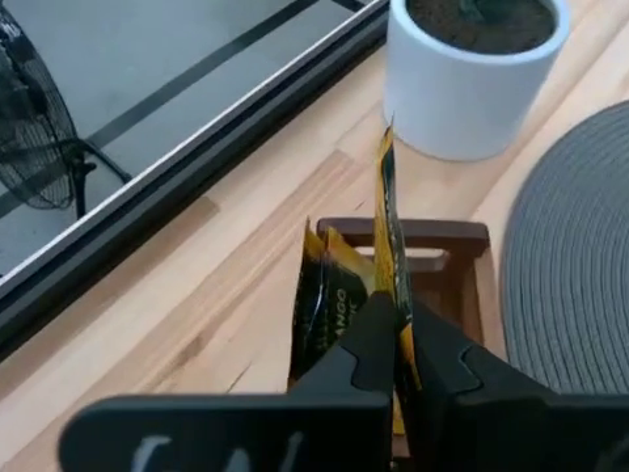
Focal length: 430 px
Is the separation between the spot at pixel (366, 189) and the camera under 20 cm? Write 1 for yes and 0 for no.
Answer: 0
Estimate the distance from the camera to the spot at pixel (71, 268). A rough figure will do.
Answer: 22 cm.
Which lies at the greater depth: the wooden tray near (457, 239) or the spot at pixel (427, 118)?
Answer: The spot at pixel (427, 118).
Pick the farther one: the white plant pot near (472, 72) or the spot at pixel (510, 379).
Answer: The white plant pot near (472, 72).
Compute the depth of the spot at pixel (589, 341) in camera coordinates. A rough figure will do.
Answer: 20 cm.
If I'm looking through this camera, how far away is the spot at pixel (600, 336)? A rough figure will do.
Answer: 20 cm.
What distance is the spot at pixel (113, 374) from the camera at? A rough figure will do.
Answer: 21 cm.
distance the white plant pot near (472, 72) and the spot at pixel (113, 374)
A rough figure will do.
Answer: 23 cm.
